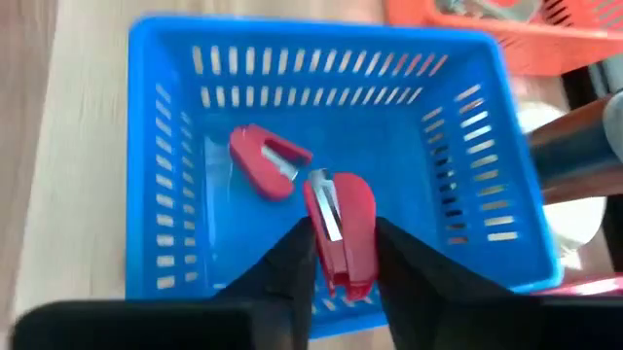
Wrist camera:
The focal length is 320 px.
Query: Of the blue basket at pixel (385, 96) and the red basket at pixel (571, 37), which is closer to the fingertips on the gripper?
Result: The blue basket
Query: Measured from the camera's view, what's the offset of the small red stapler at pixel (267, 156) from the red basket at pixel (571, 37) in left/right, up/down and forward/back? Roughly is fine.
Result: 6 in to the left, 2 in down, 0 in back
